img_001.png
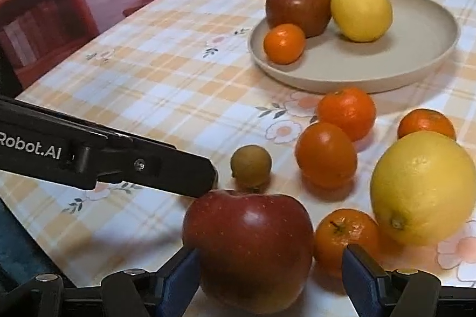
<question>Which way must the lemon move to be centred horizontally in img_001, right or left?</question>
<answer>Left.</answer>
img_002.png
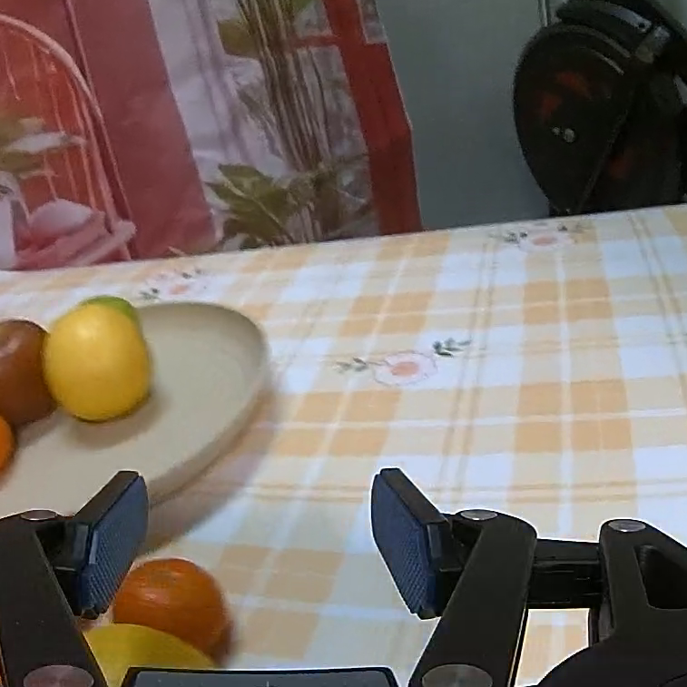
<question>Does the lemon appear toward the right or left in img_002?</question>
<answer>Left.</answer>
